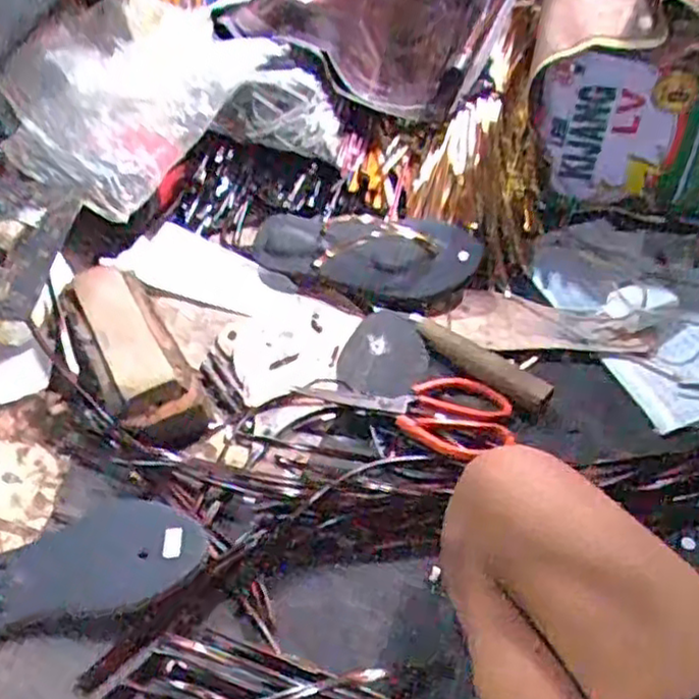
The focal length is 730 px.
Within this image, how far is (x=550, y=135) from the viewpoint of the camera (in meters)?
0.83

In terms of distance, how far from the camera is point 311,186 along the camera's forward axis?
895mm

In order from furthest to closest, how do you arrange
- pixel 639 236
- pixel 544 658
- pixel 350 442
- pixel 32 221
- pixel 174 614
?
pixel 639 236 → pixel 32 221 → pixel 350 442 → pixel 174 614 → pixel 544 658

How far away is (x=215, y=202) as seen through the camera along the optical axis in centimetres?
90.9

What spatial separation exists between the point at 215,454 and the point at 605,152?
0.58 m

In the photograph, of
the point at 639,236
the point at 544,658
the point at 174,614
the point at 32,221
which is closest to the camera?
the point at 544,658

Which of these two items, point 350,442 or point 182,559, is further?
point 350,442

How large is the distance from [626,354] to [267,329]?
0.37 metres

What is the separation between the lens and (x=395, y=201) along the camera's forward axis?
87.6cm

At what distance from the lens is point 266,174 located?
2.985 feet

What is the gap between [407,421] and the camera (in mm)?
676

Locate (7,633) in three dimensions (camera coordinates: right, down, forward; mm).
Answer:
(-264, 219, 563)

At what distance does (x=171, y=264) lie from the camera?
2.808ft

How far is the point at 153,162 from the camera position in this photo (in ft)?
2.75

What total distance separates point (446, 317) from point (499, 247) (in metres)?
0.10

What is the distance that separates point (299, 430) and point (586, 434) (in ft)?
0.88

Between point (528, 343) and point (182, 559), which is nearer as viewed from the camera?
point (182, 559)

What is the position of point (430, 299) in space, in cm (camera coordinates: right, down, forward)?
(8.9, -5.6, 80.2)

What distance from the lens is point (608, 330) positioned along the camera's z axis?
75.3cm

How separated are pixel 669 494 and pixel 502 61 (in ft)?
1.83

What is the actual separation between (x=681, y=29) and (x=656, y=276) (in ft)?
0.81

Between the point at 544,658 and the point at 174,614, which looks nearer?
the point at 544,658

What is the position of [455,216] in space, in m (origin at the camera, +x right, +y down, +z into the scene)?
(0.125, -0.157, 0.857)
